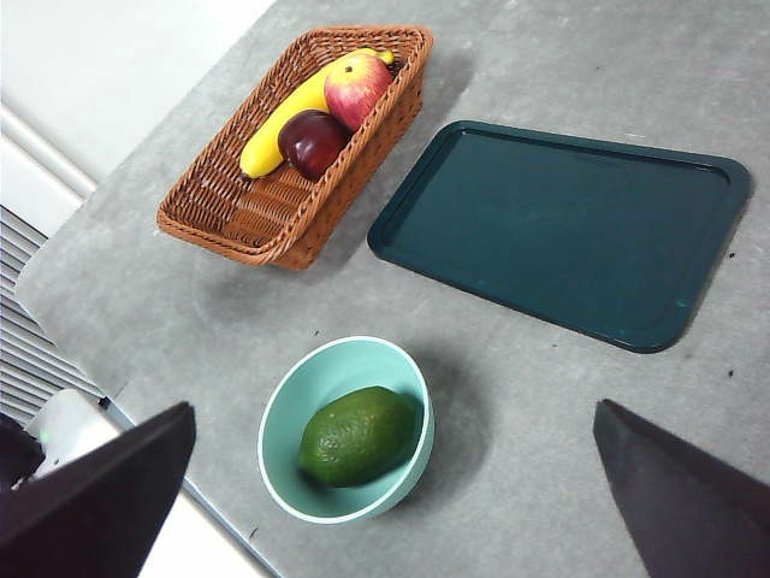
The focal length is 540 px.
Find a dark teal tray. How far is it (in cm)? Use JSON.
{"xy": [597, 237], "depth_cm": 40.1}
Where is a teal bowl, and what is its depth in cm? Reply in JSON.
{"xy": [343, 366], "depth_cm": 39.7}
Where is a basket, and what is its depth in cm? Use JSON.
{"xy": [273, 216], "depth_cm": 55.4}
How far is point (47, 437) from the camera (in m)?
0.51
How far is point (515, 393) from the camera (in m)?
0.37
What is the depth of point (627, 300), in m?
0.36
